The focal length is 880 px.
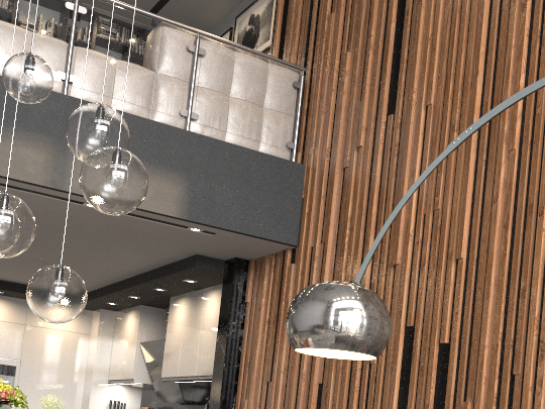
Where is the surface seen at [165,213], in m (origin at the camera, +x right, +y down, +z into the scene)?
(-0.71, 0.07, 6.05)

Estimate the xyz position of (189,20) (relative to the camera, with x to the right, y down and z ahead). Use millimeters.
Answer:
(-899, -1968, 10467)

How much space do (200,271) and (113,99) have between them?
1.72 metres

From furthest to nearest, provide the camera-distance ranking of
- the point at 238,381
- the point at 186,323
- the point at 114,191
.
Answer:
1. the point at 186,323
2. the point at 238,381
3. the point at 114,191

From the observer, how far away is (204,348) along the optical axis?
7.82m

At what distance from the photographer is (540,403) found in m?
3.94

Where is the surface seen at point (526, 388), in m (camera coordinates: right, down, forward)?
(1.20, 0.85, 4.04)

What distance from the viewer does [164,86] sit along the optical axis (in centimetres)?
632

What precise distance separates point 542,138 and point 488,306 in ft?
2.82

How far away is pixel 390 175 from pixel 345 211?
1.62ft

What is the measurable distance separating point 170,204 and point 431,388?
2.30m

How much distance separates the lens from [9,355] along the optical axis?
393 inches

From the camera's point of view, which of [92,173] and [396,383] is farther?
[396,383]

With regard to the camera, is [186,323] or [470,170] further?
[186,323]

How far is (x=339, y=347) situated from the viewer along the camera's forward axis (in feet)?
8.23

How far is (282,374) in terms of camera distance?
6.26m

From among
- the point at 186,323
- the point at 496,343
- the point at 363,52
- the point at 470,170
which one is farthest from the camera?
the point at 186,323

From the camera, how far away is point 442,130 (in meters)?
5.18

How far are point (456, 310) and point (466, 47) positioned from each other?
5.00ft

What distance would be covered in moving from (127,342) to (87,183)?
6.80m

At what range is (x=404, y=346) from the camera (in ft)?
16.6

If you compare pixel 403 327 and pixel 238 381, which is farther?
pixel 238 381

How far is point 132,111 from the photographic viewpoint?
6209 mm
